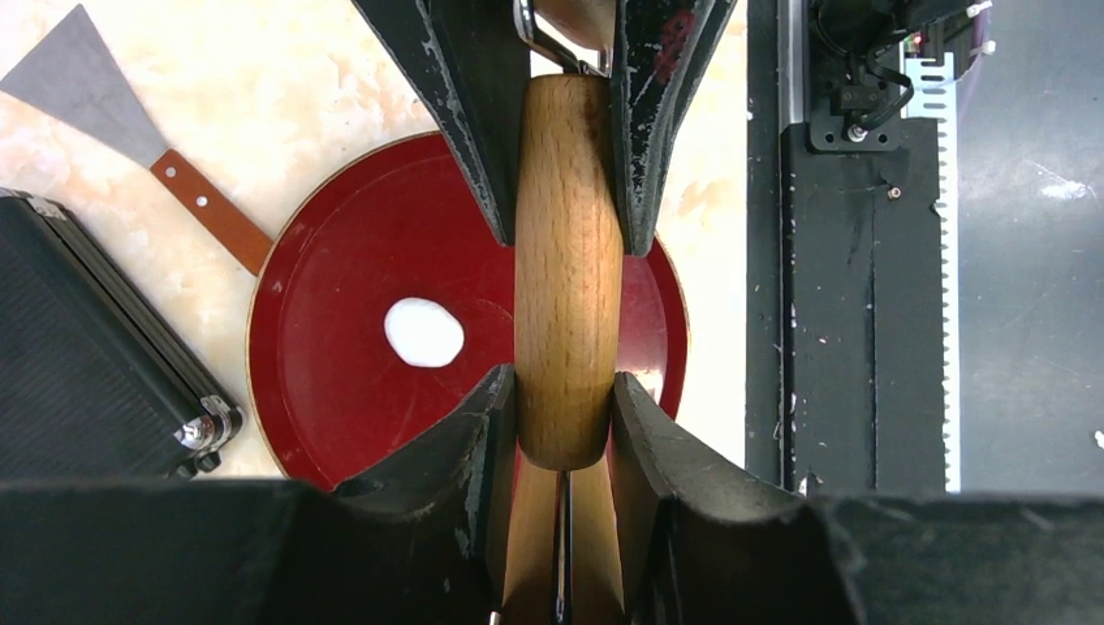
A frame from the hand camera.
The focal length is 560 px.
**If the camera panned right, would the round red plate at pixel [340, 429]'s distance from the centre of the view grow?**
yes

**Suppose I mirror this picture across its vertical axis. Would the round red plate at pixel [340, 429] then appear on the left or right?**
right

